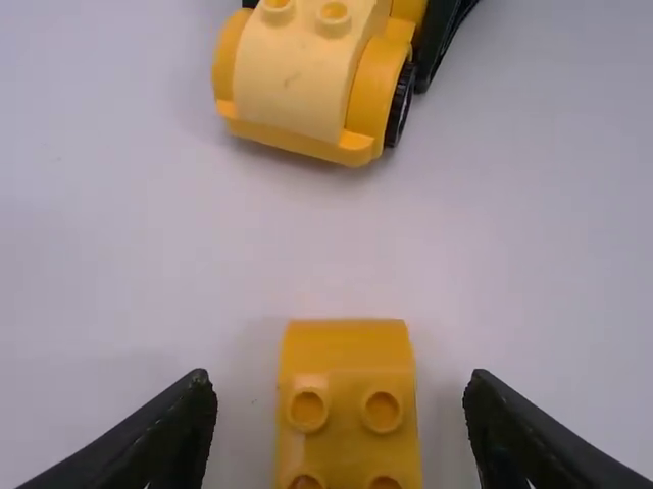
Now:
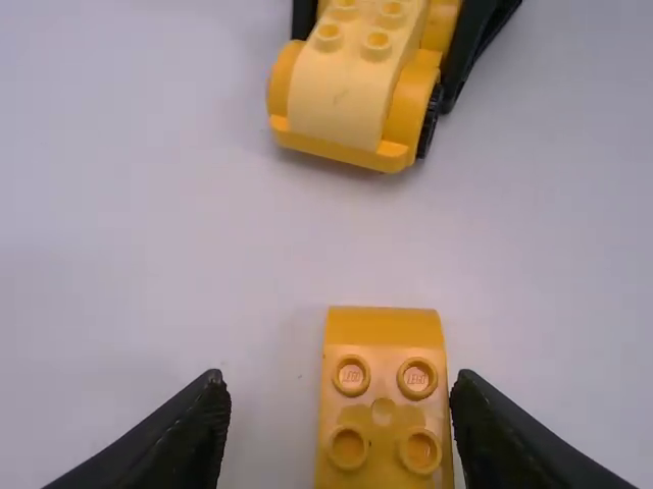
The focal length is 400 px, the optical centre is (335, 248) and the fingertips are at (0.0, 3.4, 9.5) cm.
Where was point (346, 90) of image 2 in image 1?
[299, 72]
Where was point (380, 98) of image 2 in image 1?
[339, 81]
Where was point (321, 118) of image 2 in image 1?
[273, 105]
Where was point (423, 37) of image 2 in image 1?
[394, 3]
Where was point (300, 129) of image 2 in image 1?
[249, 117]
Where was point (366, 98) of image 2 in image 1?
[323, 81]
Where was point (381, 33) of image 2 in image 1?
[338, 3]
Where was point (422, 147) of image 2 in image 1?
[391, 136]
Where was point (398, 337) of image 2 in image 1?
[358, 361]
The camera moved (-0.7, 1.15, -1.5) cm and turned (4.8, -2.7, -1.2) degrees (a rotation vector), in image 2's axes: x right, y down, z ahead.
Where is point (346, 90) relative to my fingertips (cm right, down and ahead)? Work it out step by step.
Match in image 1: (299, 72)
Lens distortion: small
With the camera's turn undone = (299, 72) rotated by (-4.8, 2.7, 1.2) degrees = (322, 111)
Parallax in x = 322 - 346 = -24 px
Pixels from centre = 322 - 335 = -13 px
Depth = (focal length * move right - pixels from centre * move ahead) / parallax = (400 * (-0.7) - (-13) * (-1.5)) / (-24) = (-280 - 19.5) / (-24) = -299.5 / (-24) = 12.5 cm
Right of the camera = (x - centre x) * depth / focal length = (346 - 335) * 12.5 / 400 = 0.3 cm
Down from the camera = (y - centre y) * depth / focal length = (90 - 248) * 12.5 / 400 = -4.9 cm
From the fingertips = (right, down, depth) - fingertips = (0.3, -4.9, 12.5) - (0.0, 3.4, 9.5) = (0.3, -8.3, 3.0) cm
If I closed now, would that point be between the fingertips? no
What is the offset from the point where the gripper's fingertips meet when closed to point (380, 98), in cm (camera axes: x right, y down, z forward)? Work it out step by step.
Match in image 1: (339, 81)
Lens distortion: small
With the camera's turn undone = (339, 81) rotated by (-4.8, 2.7, 1.2) degrees = (361, 119)
Parallax in y = 119 - 98 = 21 px
Pixels from centre = 119 - 248 = -129 px
Depth = (focal length * move down - pixels from centre * move ahead) / parallax = (400 * 1.15 - (-129) * (-1.5)) / 21 = (460 - 193.5) / 21 = 266.5 / 21 = 12.7 cm
Right of the camera = (x - centre x) * depth / focal length = (380 - 335) * 12.7 / 400 = 1.4 cm
Down from the camera = (y - centre y) * depth / focal length = (98 - 248) * 12.7 / 400 = -4.8 cm
From the fingertips = (right, down, depth) - fingertips = (1.4, -4.8, 12.7) - (0.0, 3.4, 9.5) = (1.4, -8.2, 3.2) cm
If I closed now, would that point be between the fingertips? no
